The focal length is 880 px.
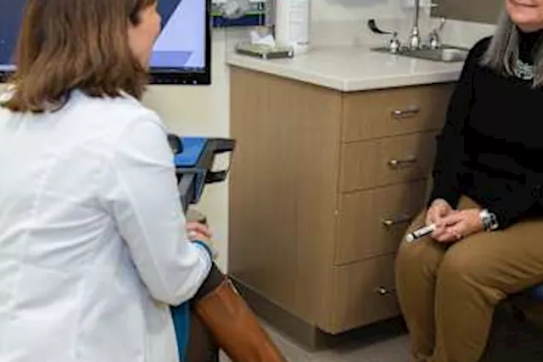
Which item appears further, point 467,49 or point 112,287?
point 467,49

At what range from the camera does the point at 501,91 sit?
2515 mm

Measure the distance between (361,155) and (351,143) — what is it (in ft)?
0.20

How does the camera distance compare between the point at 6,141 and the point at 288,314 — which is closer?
the point at 6,141

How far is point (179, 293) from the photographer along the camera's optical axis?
150 centimetres

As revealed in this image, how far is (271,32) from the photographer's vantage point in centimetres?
309

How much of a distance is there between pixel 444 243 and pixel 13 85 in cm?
137

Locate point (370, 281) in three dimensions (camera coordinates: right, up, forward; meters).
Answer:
(0.32, -0.32, 2.82)

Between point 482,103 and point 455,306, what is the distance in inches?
24.5

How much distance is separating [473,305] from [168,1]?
1.14 meters

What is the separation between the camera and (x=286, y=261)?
9.58 feet

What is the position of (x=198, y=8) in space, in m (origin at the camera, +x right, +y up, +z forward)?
(-0.18, 0.44, 2.28)

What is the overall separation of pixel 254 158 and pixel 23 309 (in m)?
1.65

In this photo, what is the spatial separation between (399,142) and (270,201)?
49cm

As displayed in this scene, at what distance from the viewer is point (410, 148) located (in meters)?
2.78

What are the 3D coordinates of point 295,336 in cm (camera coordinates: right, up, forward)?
(8, -53, 298)

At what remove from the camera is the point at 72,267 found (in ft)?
4.59

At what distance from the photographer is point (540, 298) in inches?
93.1

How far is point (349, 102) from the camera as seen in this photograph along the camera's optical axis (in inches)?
102

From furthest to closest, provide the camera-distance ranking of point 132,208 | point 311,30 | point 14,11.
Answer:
point 311,30 > point 14,11 > point 132,208

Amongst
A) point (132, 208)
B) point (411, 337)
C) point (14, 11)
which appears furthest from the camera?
point (411, 337)

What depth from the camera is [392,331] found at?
3049 mm

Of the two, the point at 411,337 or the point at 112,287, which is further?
the point at 411,337
